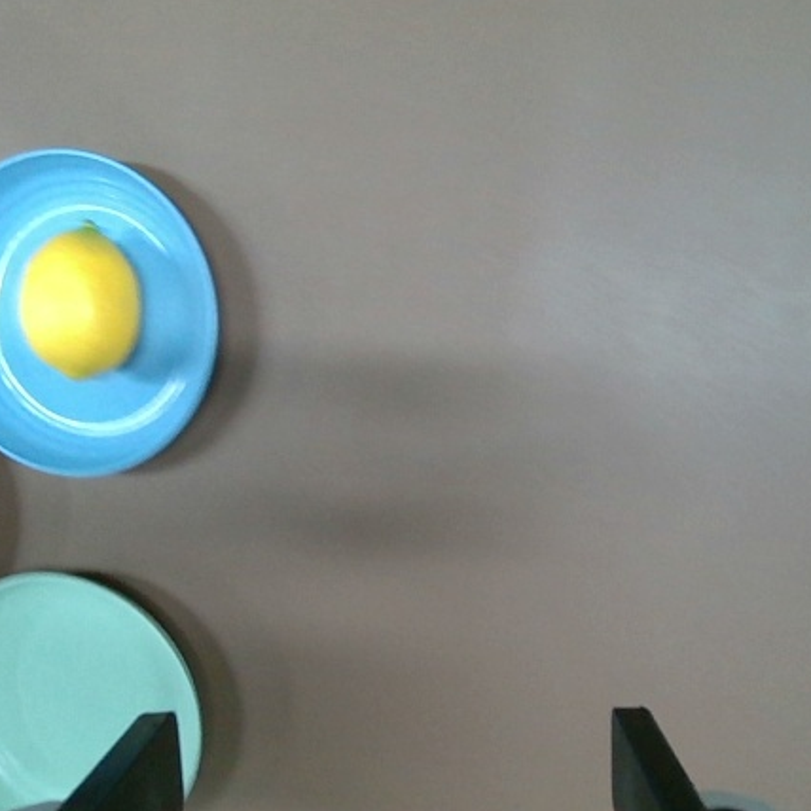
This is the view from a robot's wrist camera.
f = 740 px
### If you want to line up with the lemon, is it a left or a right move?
left

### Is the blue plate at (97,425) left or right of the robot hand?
left

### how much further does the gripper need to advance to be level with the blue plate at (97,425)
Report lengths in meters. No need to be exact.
0.32

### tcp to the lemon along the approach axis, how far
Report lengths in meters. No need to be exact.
0.26

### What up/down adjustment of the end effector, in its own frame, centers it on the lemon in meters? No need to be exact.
up by 0.11

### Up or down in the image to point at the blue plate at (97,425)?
up

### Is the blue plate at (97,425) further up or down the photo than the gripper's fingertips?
up

